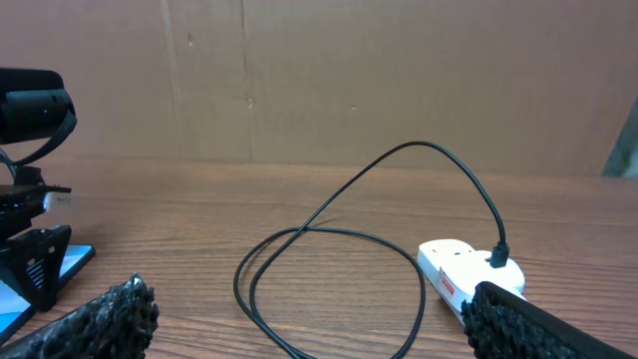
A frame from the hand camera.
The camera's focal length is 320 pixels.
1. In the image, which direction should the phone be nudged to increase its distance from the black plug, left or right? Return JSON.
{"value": "left"}
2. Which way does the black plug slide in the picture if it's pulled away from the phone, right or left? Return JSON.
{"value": "right"}
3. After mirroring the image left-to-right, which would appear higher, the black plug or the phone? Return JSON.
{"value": "the black plug"}
